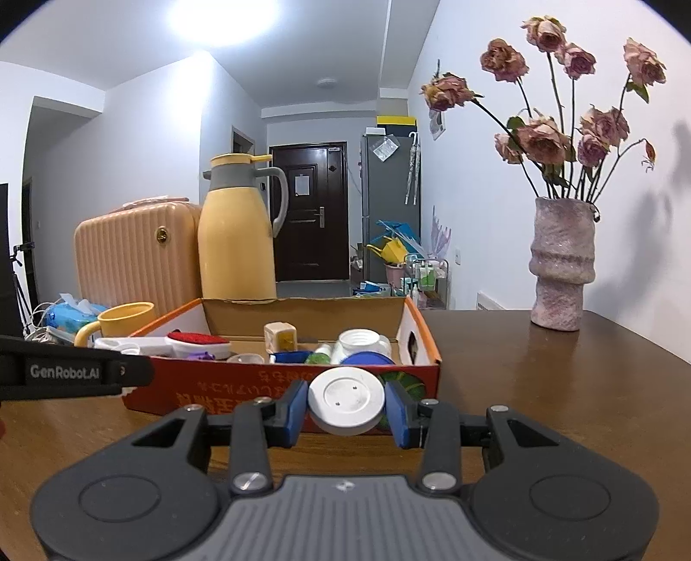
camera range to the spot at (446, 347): 0.47 metres.
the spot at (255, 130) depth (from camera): 3.89 metres.
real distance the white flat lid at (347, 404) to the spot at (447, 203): 2.15 metres.
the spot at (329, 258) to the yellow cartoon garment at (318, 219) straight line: Not visible.
